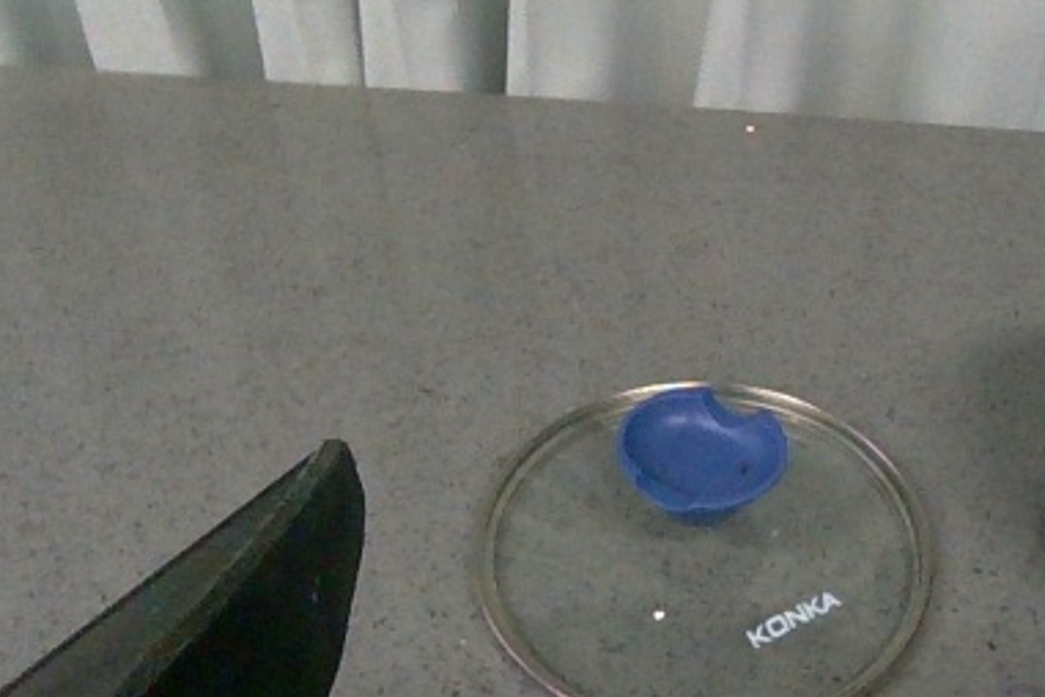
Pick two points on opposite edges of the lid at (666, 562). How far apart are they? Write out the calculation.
Actual span ≈ 16.7 cm
Edges: (478, 562), (931, 562)
Span in the image = 931 − 478 = 453 px
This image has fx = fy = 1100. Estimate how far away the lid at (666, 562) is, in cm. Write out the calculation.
Depth = focal length × actual span ÷ span in the image = 1100 × 16.7 ÷ 453 = 40.6 cm
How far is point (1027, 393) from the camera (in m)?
0.494
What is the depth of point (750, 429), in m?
0.400
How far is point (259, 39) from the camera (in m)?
0.763
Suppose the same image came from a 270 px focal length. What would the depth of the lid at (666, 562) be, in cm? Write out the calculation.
Depth = focal length × actual span ÷ span in the image = 270 × 16.7 ÷ 453 = 10.0 cm
